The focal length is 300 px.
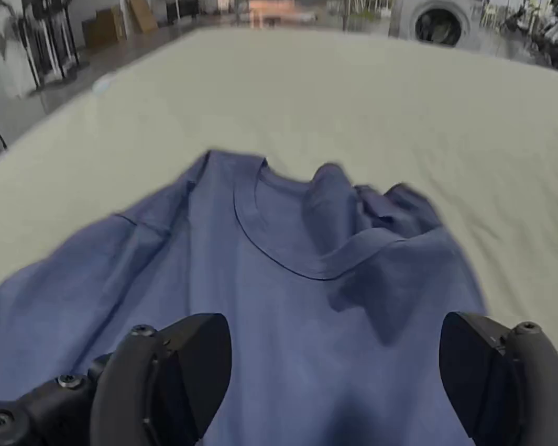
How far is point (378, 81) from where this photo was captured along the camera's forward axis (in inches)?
18.96

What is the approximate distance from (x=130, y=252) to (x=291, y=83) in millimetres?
396

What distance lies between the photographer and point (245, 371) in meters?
0.169

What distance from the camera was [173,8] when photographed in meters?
4.467

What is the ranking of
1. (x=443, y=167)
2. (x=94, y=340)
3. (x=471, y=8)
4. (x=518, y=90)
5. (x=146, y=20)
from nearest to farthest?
(x=94, y=340) → (x=443, y=167) → (x=518, y=90) → (x=471, y=8) → (x=146, y=20)

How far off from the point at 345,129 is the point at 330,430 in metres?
0.330

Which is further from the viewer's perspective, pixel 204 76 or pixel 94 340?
pixel 204 76

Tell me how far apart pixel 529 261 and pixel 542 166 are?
0.198 m

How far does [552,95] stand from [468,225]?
65.0 centimetres

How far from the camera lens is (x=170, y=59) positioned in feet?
2.098

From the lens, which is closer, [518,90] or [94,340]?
[94,340]

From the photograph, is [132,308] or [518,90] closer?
[132,308]

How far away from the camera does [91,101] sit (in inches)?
18.98

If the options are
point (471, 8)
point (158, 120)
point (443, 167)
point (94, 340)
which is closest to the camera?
point (94, 340)

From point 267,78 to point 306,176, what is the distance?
0.983 ft

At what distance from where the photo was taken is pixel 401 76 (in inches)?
19.95

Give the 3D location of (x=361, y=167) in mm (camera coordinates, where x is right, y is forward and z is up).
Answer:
(88, 306, 59)

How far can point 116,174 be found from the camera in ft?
1.036

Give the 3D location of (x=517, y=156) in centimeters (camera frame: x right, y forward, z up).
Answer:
(32.4, 30.8, 8.3)

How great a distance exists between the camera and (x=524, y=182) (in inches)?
10.76

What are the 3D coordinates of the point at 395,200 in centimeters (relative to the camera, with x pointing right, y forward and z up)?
(9.7, 23.4, 1.8)

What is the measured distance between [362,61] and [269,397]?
0.651m

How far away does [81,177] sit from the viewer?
31.4 cm
